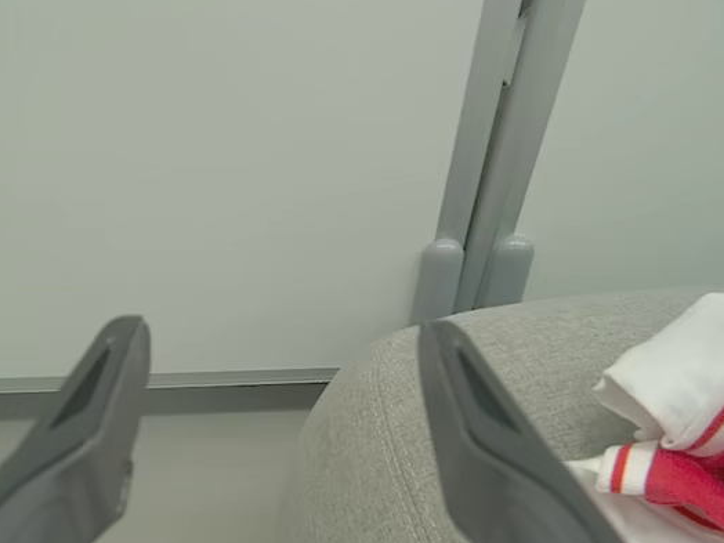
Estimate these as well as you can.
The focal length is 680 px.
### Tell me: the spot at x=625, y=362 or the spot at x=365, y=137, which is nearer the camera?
The spot at x=625, y=362.

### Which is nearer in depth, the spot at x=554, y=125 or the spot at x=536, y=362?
The spot at x=536, y=362.

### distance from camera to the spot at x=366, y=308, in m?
0.67 meters.

